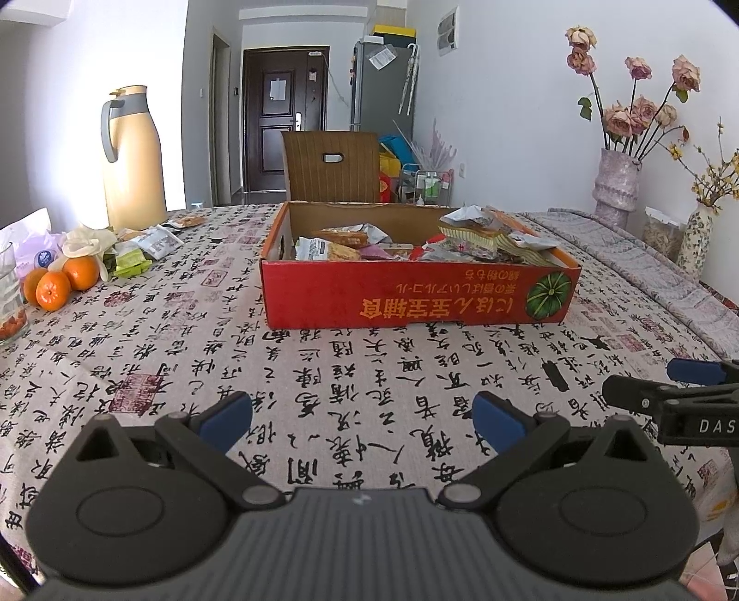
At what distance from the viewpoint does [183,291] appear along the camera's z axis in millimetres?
369

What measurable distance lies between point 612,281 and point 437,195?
173.1 cm

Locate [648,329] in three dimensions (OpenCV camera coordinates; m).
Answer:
(0.374, 0.027, 0.338)

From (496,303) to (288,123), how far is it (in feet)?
15.48

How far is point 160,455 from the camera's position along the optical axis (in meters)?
0.08

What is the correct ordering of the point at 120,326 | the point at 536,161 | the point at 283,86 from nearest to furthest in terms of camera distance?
the point at 120,326 < the point at 536,161 < the point at 283,86

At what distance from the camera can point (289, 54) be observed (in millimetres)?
3622

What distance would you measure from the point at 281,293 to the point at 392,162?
260.1 cm

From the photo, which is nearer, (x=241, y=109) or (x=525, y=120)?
(x=525, y=120)

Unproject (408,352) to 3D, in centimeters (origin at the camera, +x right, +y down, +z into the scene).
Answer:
(3.8, 3.6, 29.3)

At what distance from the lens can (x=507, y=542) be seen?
1.73 inches

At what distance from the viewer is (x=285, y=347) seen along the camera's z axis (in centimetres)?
29.0

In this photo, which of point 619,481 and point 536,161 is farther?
point 536,161

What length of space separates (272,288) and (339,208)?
23.2 cm

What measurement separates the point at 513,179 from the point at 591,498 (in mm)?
1626

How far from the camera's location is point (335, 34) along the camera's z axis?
348.5cm

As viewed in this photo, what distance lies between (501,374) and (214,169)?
12.374 ft

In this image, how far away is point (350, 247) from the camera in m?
0.35

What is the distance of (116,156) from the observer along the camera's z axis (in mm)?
485

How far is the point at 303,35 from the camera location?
344.2cm

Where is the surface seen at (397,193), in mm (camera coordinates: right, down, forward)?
(236, -803, 2302)

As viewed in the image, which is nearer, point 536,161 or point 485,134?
point 536,161

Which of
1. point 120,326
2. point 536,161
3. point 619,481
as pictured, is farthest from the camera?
point 536,161
